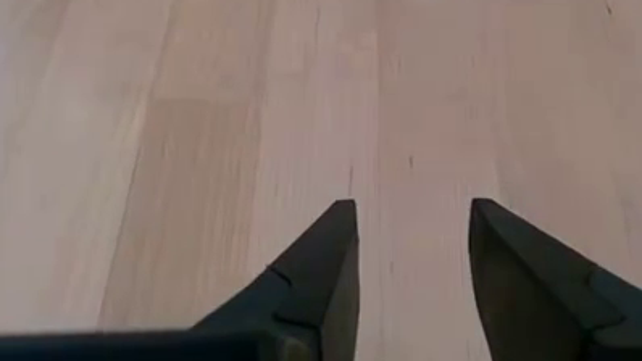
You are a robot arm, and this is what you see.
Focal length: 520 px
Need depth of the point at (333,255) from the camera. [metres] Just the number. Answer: 0.079
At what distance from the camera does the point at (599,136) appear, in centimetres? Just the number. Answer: 20.9
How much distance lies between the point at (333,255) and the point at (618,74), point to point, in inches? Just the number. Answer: 8.0
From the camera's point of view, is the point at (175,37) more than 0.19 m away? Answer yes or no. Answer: Yes.
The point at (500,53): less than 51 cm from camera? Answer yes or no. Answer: Yes.
